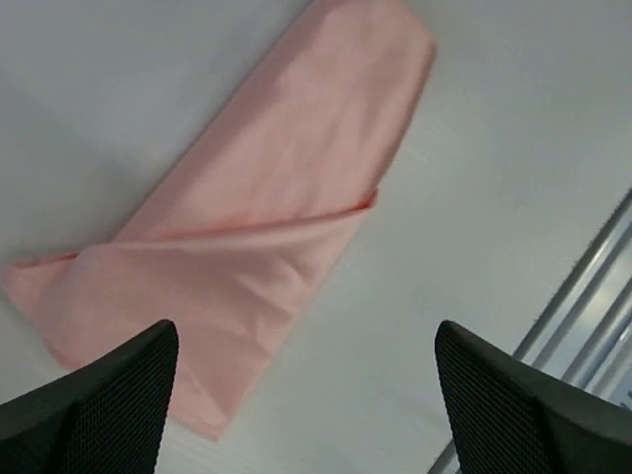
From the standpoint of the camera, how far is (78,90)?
26.7cm

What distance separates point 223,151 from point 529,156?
8.09 inches

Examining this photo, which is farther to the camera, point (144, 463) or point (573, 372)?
point (573, 372)

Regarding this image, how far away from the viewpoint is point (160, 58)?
0.910ft

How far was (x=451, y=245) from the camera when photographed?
0.342m

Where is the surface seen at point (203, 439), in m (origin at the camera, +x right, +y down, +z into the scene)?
(-0.067, 0.121, 0.306)

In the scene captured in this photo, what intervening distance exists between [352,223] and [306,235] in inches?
1.08

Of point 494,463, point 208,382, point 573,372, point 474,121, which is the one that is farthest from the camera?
point 573,372

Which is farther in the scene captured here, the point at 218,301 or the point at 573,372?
the point at 573,372

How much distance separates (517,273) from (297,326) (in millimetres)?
159

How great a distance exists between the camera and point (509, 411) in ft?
0.309

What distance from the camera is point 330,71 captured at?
287 mm

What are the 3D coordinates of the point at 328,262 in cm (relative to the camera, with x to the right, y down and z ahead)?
(0.7, 1.4, 29.3)

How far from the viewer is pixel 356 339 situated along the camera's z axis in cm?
32.9

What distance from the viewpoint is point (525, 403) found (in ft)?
0.289

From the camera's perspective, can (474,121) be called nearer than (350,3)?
No

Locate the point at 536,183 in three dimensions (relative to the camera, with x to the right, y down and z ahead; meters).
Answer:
(0.149, -0.036, 0.357)

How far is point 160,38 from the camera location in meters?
0.276

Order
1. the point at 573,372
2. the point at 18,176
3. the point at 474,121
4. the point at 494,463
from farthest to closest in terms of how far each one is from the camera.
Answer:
the point at 573,372, the point at 474,121, the point at 18,176, the point at 494,463

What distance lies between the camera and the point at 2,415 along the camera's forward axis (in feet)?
0.263

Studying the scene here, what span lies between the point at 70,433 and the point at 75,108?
22.5 centimetres

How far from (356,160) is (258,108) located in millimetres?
61

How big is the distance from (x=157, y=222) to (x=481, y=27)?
0.750 feet
